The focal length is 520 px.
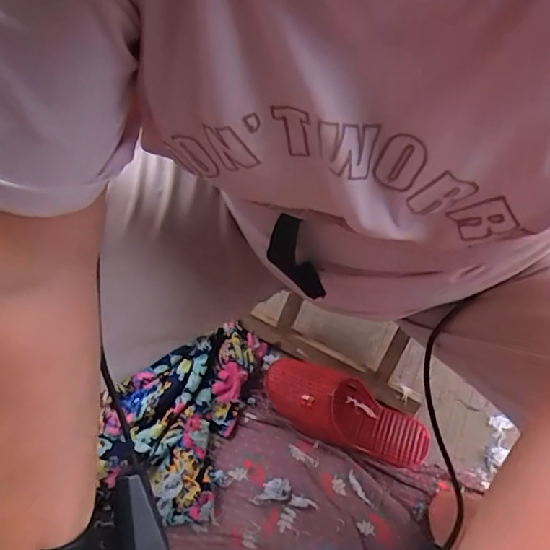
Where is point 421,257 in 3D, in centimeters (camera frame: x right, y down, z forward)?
(10.1, -1.2, 35.7)

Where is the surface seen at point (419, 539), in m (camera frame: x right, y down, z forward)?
(0.181, 0.330, 0.647)

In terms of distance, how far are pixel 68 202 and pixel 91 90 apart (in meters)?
0.060

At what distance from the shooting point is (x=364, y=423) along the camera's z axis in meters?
0.717

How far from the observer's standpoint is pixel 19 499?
304 mm

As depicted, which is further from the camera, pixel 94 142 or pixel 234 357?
pixel 234 357

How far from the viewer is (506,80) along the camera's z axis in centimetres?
20.9

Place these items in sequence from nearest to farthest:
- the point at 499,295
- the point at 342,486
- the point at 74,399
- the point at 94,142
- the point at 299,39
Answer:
the point at 299,39 < the point at 94,142 < the point at 74,399 < the point at 499,295 < the point at 342,486

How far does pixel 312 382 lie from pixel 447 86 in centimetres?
52.6

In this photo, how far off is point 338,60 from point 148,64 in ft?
0.302

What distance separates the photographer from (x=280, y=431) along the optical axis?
0.723 meters

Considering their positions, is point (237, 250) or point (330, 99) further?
point (237, 250)

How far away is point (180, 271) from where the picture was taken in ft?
1.359

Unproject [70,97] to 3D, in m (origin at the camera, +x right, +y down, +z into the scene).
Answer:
(-0.095, -0.082, 0.240)

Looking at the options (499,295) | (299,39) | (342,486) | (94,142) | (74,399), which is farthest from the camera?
(342,486)

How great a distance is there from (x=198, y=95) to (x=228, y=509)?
57.5 cm

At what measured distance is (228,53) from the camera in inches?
9.04

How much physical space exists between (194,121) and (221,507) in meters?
0.557

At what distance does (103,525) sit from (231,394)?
1.281 feet

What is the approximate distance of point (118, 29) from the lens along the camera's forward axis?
0.233m

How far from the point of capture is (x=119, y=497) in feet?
1.147

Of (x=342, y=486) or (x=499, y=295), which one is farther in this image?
(x=342, y=486)

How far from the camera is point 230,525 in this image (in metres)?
0.668
